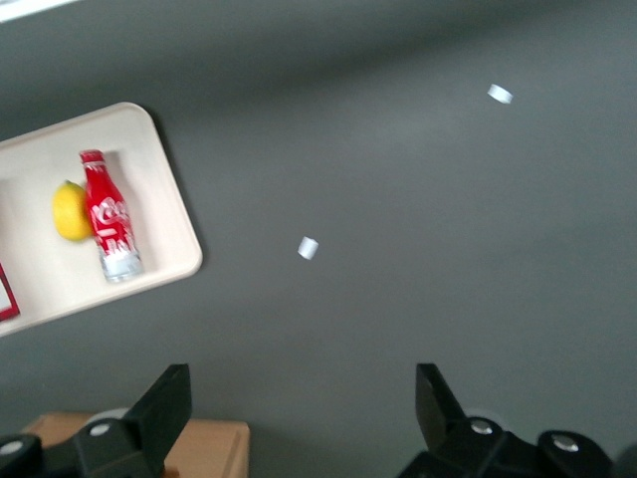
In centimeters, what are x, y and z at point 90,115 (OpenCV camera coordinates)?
(-34.3, -18.4, 56.0)

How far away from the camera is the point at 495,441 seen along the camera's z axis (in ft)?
0.292

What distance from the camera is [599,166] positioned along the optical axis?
0.589 meters

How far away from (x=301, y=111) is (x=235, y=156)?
0.391 ft

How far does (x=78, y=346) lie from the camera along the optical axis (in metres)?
0.598

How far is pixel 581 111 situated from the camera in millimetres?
578

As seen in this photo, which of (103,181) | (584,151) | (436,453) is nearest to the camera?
(436,453)

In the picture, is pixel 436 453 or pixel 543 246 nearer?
pixel 436 453

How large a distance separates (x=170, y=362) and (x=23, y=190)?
13.52 inches

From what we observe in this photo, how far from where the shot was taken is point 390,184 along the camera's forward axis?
1.925ft

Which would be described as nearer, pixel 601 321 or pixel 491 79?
pixel 491 79

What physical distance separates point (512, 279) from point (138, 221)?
0.590 metres

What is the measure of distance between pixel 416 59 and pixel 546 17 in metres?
0.202

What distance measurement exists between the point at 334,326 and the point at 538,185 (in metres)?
0.386

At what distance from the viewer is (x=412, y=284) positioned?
60.6 centimetres

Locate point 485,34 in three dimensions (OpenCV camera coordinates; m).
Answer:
(0.241, -0.305, 0.564)

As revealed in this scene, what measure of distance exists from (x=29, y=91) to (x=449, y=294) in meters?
0.698

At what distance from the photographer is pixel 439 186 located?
58.9 centimetres

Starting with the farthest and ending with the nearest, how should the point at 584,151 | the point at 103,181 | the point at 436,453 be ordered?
the point at 584,151
the point at 103,181
the point at 436,453

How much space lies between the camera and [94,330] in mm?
596

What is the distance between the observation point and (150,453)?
11.1 cm

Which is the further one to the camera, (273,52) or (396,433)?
(396,433)

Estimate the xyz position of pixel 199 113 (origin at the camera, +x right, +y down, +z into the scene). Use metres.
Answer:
(-0.182, -0.186, 0.563)
